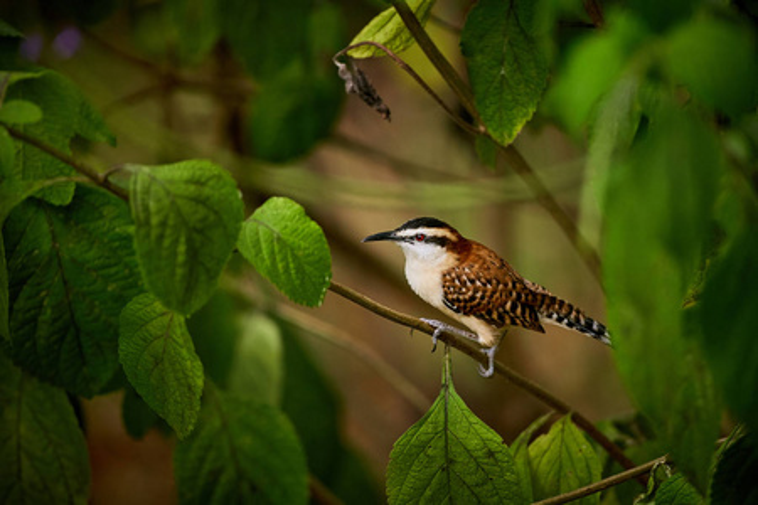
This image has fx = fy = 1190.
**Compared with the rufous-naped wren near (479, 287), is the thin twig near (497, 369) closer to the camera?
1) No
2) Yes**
2) Yes

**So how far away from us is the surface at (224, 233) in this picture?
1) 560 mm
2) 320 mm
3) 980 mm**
1) 560 mm

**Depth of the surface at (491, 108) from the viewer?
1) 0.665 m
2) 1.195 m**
1) 0.665 m

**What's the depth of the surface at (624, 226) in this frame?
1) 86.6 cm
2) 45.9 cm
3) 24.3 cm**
2) 45.9 cm

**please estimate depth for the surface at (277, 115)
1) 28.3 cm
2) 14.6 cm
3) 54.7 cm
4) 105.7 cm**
4) 105.7 cm

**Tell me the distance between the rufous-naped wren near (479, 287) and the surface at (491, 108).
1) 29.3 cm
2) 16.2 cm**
2) 16.2 cm

